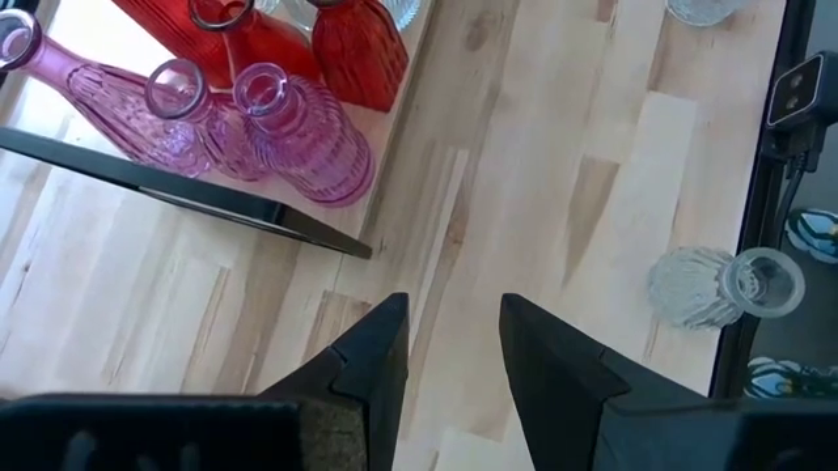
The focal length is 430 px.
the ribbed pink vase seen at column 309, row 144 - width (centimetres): 5.6
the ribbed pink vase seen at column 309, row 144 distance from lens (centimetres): 24.6
